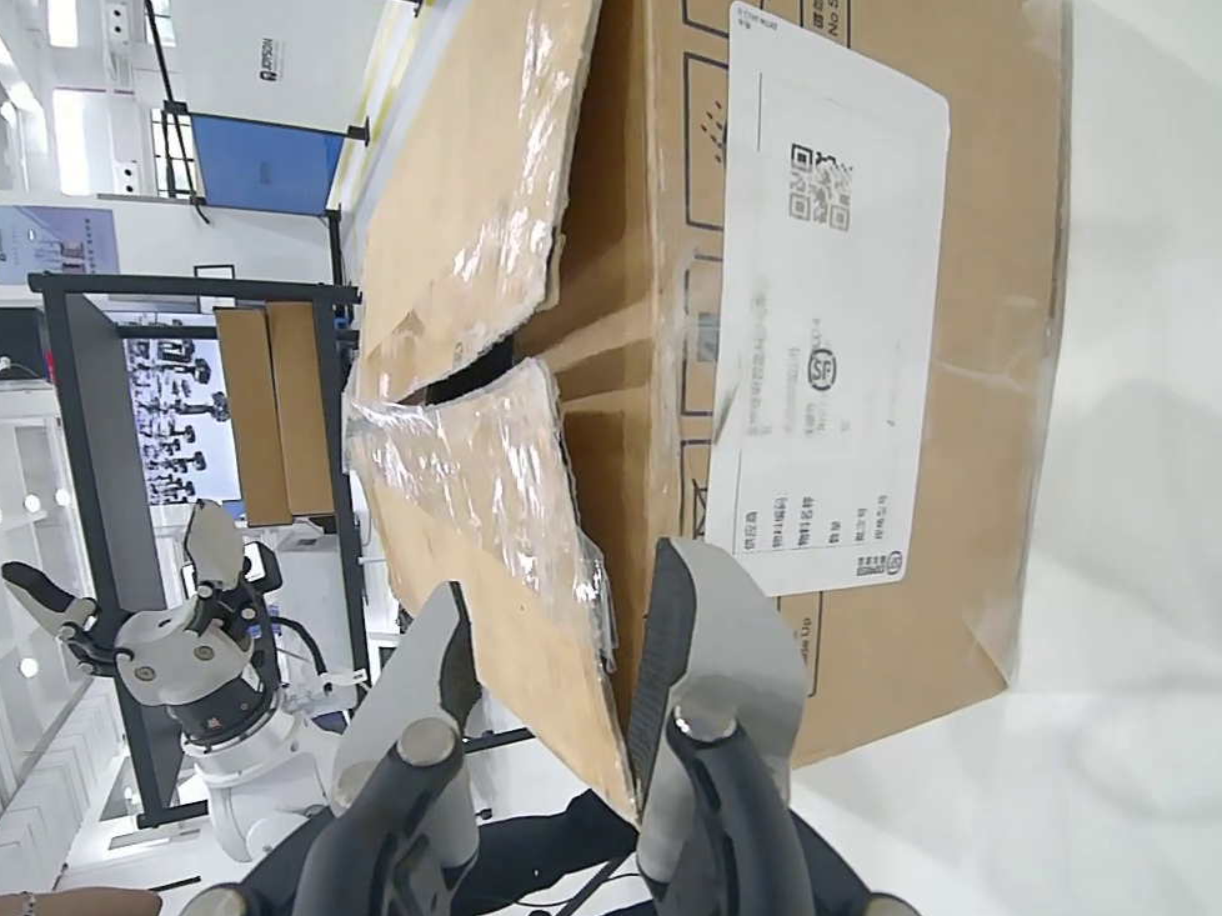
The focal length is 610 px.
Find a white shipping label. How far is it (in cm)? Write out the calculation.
Position in the image: (832, 300)
Opposite edges: (815, 591), (841, 45)
Span in the image = sqrt((841 - 815)^2 + (591 - 45)^2) = 547 px
Real span: about 13.0 cm
Depth = focal length * real span / span in the image = 610 * 13.0 / 547 = 14.5 cm
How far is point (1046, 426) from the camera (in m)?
0.199
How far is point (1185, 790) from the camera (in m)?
0.179
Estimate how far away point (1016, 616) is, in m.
0.212
